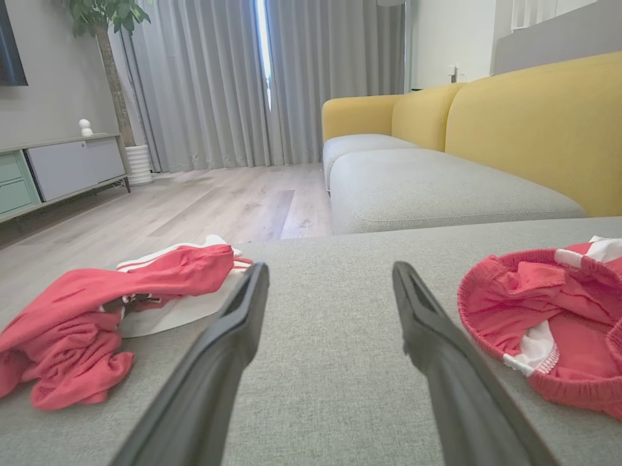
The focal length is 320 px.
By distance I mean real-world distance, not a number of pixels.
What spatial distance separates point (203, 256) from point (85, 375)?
12.6cm

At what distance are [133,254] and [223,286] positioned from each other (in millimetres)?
1392

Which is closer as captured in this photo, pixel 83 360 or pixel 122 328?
pixel 83 360

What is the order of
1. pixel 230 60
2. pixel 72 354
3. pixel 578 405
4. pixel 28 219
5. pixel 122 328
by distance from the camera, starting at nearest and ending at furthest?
pixel 578 405
pixel 72 354
pixel 122 328
pixel 28 219
pixel 230 60

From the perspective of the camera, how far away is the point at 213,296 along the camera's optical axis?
0.322m

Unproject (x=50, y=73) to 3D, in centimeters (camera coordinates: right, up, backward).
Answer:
(-199.9, 123.0, -249.8)

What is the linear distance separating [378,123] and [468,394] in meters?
2.976

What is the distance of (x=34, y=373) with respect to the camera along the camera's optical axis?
9.00 inches

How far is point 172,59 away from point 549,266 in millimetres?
4124

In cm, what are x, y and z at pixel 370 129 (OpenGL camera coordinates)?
(53.5, 92.5, -283.2)

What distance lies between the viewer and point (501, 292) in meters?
0.232

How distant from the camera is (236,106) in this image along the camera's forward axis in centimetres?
364.8

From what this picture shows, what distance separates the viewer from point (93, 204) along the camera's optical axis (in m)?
2.543

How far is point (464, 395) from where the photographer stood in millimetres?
58

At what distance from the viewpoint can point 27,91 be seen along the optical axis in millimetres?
2289

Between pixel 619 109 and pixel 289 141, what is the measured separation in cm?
334.7

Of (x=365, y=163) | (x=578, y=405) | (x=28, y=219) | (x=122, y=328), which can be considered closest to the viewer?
(x=578, y=405)

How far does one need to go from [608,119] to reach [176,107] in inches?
152.36

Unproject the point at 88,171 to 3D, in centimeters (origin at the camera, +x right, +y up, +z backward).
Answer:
(-160.9, 44.3, -236.0)

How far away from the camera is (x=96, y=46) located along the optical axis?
3.027 meters

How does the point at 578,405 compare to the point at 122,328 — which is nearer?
the point at 578,405

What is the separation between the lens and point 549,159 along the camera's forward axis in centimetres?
85.7

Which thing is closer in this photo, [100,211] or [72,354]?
[72,354]
